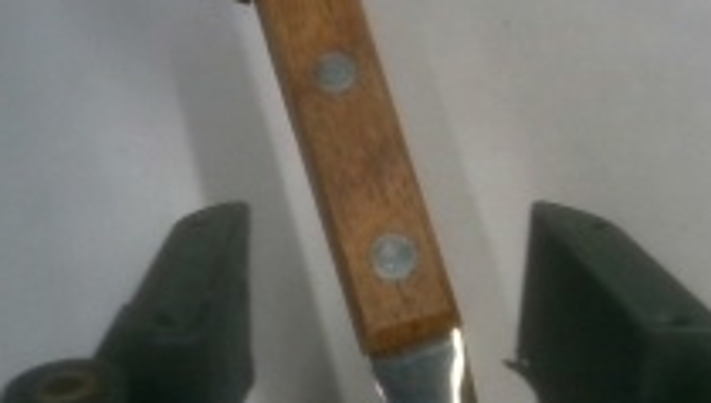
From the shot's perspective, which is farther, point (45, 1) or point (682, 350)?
point (45, 1)

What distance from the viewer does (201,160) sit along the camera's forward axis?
14.2 centimetres

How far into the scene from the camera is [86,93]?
14.4cm

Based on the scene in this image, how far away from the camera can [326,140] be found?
96 millimetres

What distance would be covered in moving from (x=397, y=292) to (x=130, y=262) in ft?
0.205

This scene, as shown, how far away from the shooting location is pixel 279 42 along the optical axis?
3.94 inches

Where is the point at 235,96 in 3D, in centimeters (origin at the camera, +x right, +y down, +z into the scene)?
(-2.4, -2.1, 14.8)

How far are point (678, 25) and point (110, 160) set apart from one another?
0.414 feet

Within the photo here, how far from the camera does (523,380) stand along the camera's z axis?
13.4 cm

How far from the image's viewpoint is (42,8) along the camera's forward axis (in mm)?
149

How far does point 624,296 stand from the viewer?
7.2 centimetres

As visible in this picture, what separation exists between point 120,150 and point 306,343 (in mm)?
52

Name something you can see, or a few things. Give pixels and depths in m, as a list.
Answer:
- handle [340,126]: 0.096 m

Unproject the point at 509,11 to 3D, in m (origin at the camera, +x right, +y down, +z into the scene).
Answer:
(0.033, -0.041, 0.163)

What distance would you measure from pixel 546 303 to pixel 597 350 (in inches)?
0.49

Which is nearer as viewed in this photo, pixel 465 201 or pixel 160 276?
pixel 160 276

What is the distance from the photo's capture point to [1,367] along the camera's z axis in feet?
0.405

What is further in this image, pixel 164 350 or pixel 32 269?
pixel 32 269
